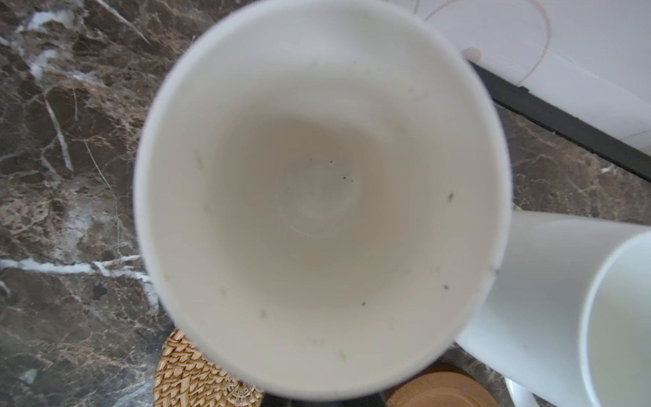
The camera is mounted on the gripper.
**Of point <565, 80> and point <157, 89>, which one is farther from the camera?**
Point <565, 80>

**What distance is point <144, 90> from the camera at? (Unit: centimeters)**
15.6 cm

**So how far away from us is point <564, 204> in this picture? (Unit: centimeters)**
20.8 cm

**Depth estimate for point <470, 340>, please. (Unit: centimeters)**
15.0 cm

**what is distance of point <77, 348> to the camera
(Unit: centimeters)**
14.4 cm

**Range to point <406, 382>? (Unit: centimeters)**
16.9 cm

